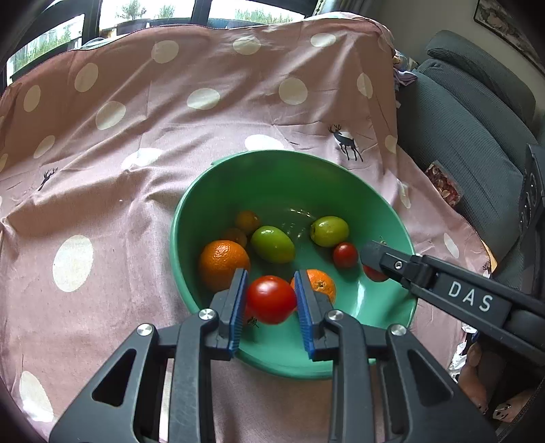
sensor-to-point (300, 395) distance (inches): 5.2
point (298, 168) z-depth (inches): 8.6
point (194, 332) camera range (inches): 2.7
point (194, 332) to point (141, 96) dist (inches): 17.5
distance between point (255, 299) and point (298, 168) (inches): 5.9
